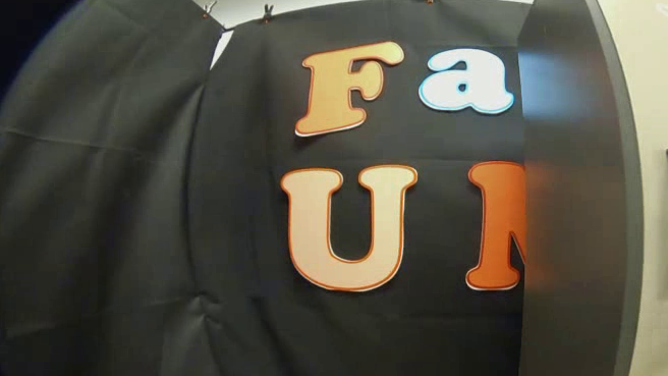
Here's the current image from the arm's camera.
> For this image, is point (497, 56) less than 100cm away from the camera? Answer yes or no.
Yes
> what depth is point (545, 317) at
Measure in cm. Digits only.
34.2
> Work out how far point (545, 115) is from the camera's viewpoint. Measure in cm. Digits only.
39.8
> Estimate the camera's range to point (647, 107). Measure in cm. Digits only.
17.8
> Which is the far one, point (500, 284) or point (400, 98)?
point (400, 98)
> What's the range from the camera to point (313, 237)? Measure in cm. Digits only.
73.2
